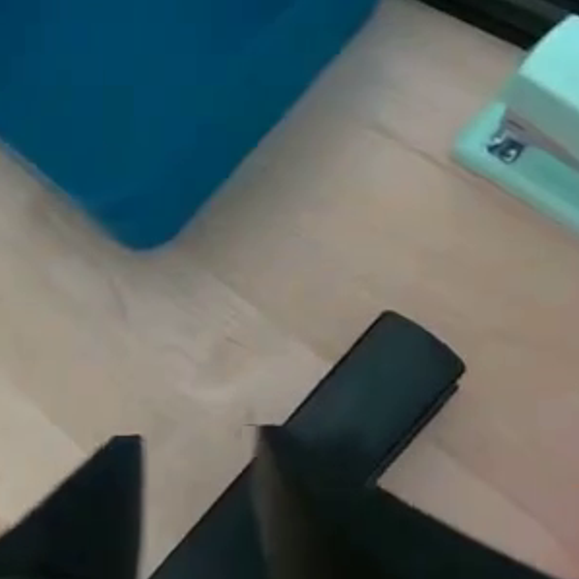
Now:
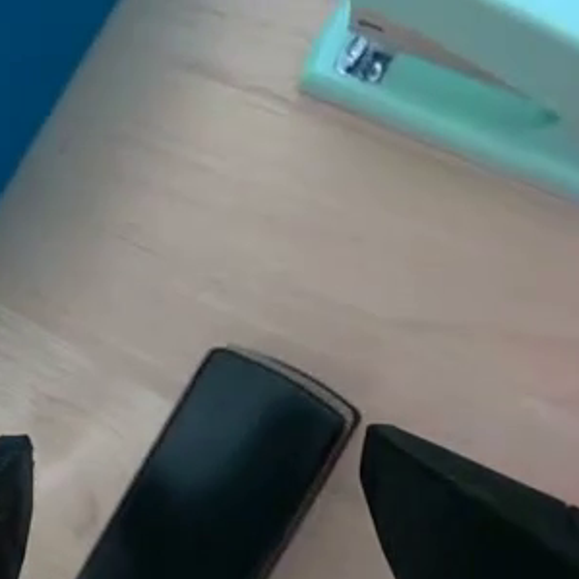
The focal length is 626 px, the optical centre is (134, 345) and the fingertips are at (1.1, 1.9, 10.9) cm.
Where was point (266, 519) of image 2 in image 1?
[403, 419]
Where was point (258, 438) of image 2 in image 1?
[406, 369]
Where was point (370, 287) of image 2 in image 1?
[478, 302]
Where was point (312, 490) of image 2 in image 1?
[430, 414]
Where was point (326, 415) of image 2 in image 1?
[452, 362]
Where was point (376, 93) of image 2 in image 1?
[509, 170]
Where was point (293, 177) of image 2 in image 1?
[434, 217]
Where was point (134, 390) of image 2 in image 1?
[293, 343]
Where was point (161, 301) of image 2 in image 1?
[323, 285]
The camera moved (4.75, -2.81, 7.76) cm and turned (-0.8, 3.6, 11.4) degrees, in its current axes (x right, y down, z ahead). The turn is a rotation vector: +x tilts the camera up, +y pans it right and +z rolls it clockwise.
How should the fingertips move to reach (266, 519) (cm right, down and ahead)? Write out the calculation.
In image 1: (403, 419)
Lens distortion: small
Corrected for the turn = (403, 419) rotated by (0.8, -3.6, -11.4) degrees = (366, 359)
Parallax in y = 359 - 519 = -160 px
Pixels from centre = 359 - 345 = 14 px
Depth = (focal length * move down - pixels from centre * move ahead) / parallax = (626 * (-2.81) - 14 * 7.76) / (-160) = (-1759.06 - 108.64) / (-160) = -1867.7 / (-160) = 11.7 cm
Right of the camera = (x - centre x) * depth / focal length = (266 - 134) * 11.7 / 626 = 2.5 cm
Down from the camera = (y - centre y) * depth / focal length = (519 - 345) * 11.7 / 626 = 3.3 cm
Offset = (right, down, depth) - fingertips = (2.5, 3.3, 11.7) - (1.1, 1.9, 10.9) = (1.4, 1.4, 0.8) cm
Would closing now pinch that exact spot? maybe
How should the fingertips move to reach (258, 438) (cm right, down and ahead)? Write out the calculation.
In image 1: (406, 369)
Lens distortion: small
Corrected for the turn = (406, 369) rotated by (0.8, -3.6, -11.4) degrees = (359, 311)
Parallax in y = 311 - 438 = -127 px
Pixels from centre = 311 - 345 = -34 px
Depth = (focal length * move down - pixels from centre * move ahead) / parallax = (626 * (-2.81) - (-34) * 7.76) / (-127) = (-1759.06 - (-263.84)) / (-127) = -1495.22 / (-127) = 11.8 cm
Right of the camera = (x - centre x) * depth / focal length = (258 - 134) * 11.8 / 626 = 2.3 cm
Down from the camera = (y - centre y) * depth / focal length = (438 - 345) * 11.8 / 626 = 1.8 cm
Offset = (right, down, depth) - fingertips = (2.3, 1.8, 11.8) - (1.1, 1.9, 10.9) = (1.2, -0.1, 0.9) cm
Would closing now pinch that exact spot? maybe
